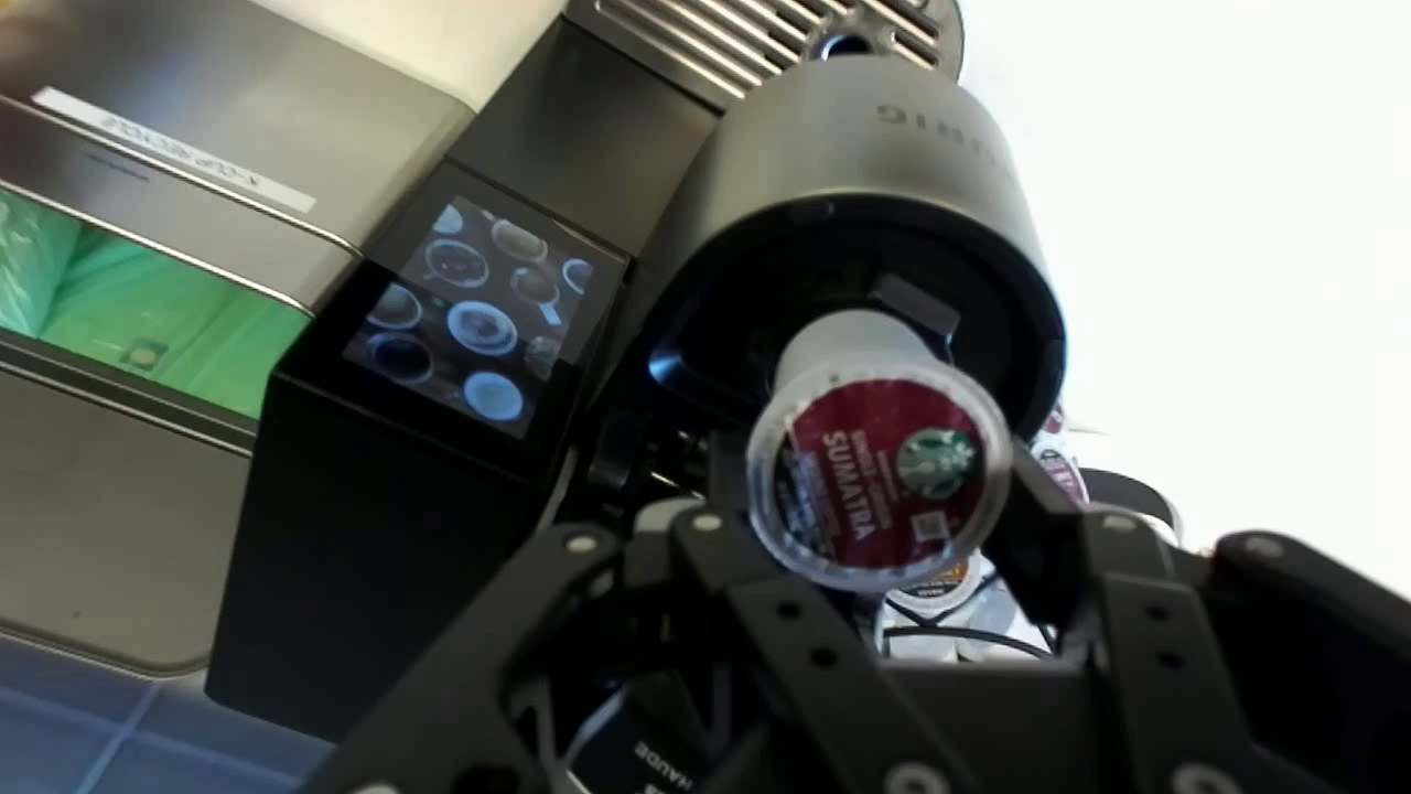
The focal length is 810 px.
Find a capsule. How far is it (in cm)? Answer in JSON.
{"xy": [882, 475], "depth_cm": 14.5}
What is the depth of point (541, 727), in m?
0.10
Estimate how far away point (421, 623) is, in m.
0.28
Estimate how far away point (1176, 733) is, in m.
0.07
